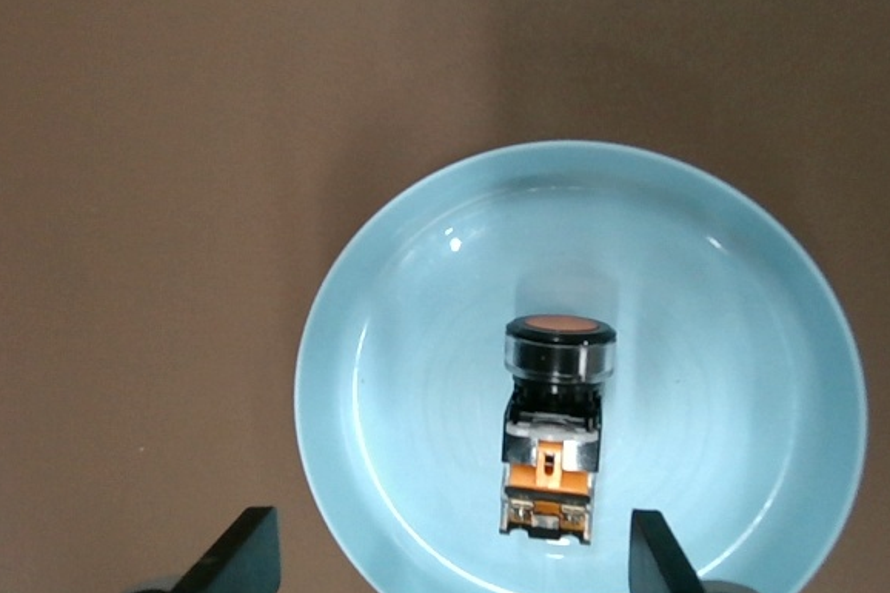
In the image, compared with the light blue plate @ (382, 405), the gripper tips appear lower.
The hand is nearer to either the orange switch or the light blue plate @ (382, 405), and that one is the orange switch.
